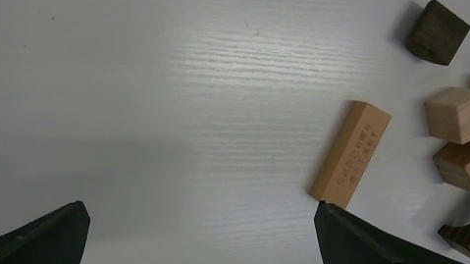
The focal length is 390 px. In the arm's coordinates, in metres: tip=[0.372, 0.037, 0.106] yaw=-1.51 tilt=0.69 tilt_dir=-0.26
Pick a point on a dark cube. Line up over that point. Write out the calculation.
Dark cube: pixel (437, 30)
Spot straight below the gripper: (165, 160)
Gap right in the image ≈ 0.180 m
Gap up in the image ≈ 0.079 m
Image right, in the arm's axes = (cos(yaw), sin(yaw)) = (cos(-1.51), sin(-1.51)) = (0.061, -0.998)
Image up, in the arm's axes = (-sin(yaw), cos(yaw)) = (0.998, 0.061)
Move = gap right × image right + gap up × image up = 0.180 × (0.061, -0.998) + 0.079 × (0.998, 0.061) = (0.090, -0.175) m
Goal = tip + move = (0.372, 0.037) + (0.090, -0.175) = (0.462, -0.138) m
Length of the move = √(0.090² + (-0.175)²) = 0.197 m
Lined up to begin with (within 0.02 m)? 0.197 ≥ 0.02, so no
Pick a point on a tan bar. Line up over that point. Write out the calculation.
Tan bar: pixel (350, 152)
Spot straight below the gripper: (165, 160)
Gap right in the image ≈ 0.125 m
Gap up in the image ≈ -0.001 m
Image right, in the arm's axes = (cos(yaw), sin(yaw)) = (cos(-1.51), sin(-1.51)) = (0.061, -0.998)
Image up, in the arm's axes = (-sin(yaw), cos(yaw)) = (0.998, 0.061)
Move = gap right × image right + gap up × image up = 0.125 × (0.061, -0.998) + (-0.001) × (0.998, 0.061) = (0.007, -0.125) m
Goal = tip + move = (0.372, 0.037) + (0.007, -0.125) = (0.379, -0.088) m
Length of the move = √(0.007² + (-0.125)²) = 0.125 m
Lined up to begin with (within 0.02 m)? 0.125 ≥ 0.02, so no
